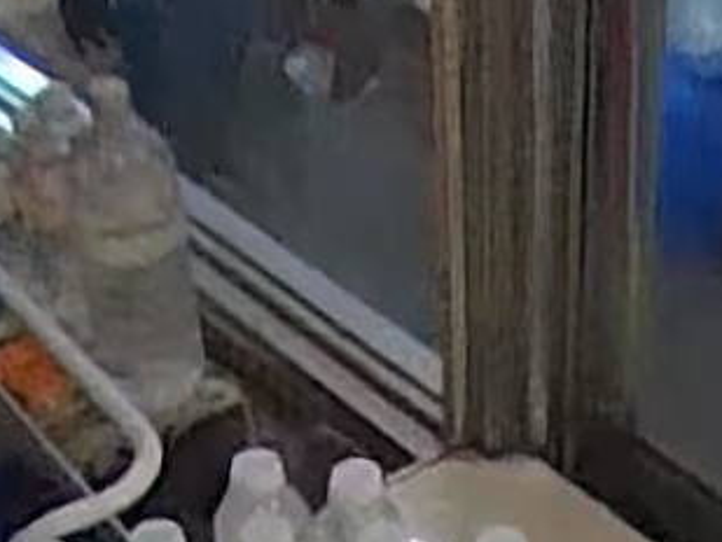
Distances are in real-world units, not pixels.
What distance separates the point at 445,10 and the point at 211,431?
1.967ft

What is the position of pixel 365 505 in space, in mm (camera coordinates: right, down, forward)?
(3, 133, 933)

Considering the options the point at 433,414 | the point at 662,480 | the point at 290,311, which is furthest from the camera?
the point at 290,311

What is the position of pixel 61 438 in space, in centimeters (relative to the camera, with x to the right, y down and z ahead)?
(-25.2, 14.3, 144.3)

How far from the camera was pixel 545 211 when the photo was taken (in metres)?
1.08

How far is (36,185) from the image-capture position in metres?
1.54

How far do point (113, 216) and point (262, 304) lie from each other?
18.4cm

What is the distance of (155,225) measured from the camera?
54.74 inches

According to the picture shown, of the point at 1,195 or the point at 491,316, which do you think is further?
the point at 1,195

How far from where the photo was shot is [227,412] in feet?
5.00

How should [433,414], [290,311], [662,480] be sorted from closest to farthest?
[662,480] < [433,414] < [290,311]

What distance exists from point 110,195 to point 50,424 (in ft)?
0.67

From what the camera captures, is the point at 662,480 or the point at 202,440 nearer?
the point at 662,480

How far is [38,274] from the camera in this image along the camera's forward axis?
4.918ft

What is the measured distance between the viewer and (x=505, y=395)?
4.161 feet

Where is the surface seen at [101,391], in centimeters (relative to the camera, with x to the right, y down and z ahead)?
(-19.5, 9.2, 128.6)

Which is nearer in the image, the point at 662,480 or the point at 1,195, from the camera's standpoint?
the point at 662,480

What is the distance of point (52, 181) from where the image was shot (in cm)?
150.2

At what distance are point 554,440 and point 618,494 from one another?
0.06 meters

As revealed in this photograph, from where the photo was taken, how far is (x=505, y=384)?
125.7 centimetres

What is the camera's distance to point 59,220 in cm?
148.3

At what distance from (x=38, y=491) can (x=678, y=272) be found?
578mm

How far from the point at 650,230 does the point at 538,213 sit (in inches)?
3.63
